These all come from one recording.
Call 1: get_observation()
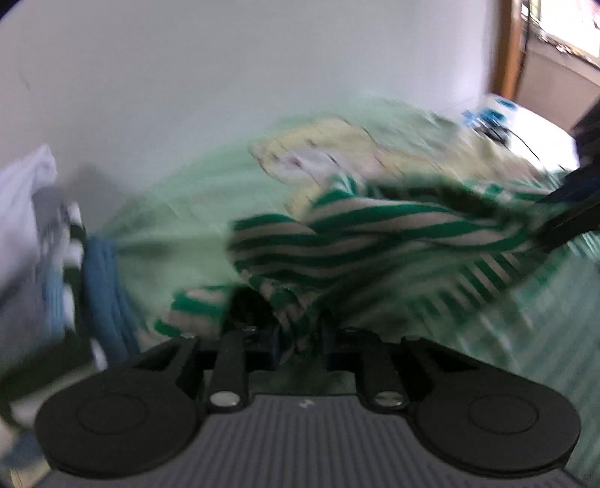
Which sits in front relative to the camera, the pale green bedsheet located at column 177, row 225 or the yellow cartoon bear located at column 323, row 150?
The pale green bedsheet
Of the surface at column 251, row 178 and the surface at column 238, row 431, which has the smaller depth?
The surface at column 238, row 431
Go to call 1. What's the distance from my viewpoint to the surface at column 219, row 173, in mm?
315 mm
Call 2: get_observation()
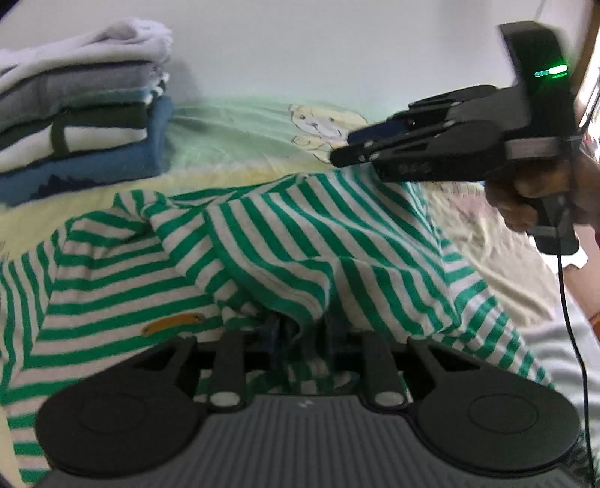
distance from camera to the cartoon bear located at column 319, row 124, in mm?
415 mm
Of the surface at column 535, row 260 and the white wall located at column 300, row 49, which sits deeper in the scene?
The white wall located at column 300, row 49
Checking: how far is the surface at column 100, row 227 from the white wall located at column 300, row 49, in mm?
454 mm
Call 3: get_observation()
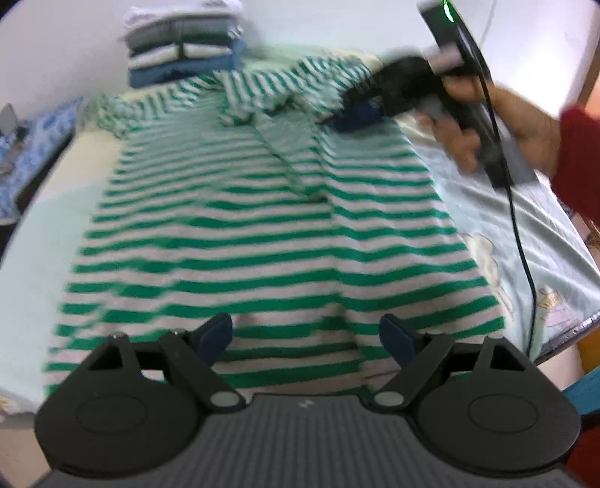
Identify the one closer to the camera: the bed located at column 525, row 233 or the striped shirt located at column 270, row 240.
The striped shirt
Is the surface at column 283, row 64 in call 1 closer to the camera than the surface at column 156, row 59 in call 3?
Yes
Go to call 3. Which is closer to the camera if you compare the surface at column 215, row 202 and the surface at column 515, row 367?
The surface at column 515, row 367
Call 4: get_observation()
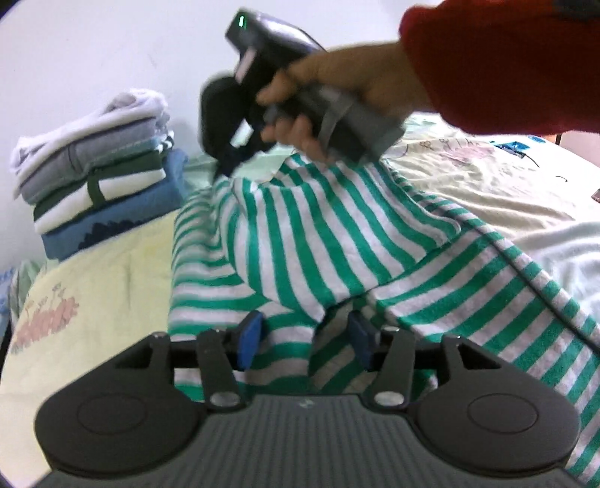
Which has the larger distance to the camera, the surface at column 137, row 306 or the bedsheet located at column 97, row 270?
The bedsheet located at column 97, row 270
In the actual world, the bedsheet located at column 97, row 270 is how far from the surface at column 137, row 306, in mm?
112 mm
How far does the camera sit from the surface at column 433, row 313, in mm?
138 mm
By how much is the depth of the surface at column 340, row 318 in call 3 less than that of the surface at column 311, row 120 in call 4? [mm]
29 mm
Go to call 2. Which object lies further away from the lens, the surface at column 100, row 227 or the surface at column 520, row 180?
The surface at column 100, row 227
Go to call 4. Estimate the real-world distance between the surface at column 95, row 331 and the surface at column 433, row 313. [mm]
265 mm
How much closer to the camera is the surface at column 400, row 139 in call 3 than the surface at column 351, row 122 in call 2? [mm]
147 mm
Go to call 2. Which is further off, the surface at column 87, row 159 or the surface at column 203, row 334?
The surface at column 87, row 159
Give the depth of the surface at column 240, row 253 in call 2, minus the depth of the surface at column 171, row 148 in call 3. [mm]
-142 mm
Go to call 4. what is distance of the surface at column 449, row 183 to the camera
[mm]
297 mm
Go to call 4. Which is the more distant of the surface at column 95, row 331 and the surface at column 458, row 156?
The surface at column 458, row 156
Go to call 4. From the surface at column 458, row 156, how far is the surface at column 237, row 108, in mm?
318 mm
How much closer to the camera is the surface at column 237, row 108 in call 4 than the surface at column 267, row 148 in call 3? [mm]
44 mm
